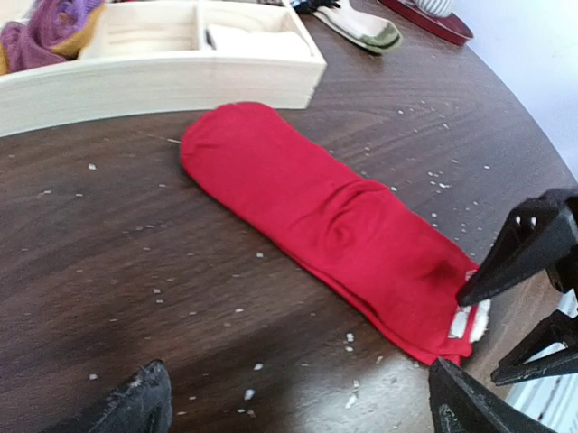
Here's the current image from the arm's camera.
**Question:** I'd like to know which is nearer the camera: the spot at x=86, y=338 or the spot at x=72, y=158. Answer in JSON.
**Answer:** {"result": "spot at x=86, y=338"}

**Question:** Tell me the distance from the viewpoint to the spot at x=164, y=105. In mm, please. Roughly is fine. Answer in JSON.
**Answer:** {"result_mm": 194}

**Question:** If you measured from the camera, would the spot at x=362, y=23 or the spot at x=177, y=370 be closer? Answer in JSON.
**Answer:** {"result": "spot at x=177, y=370"}

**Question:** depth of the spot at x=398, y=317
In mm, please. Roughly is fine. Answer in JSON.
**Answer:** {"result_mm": 172}

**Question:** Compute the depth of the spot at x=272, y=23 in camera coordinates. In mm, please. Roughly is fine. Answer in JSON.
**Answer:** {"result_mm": 234}

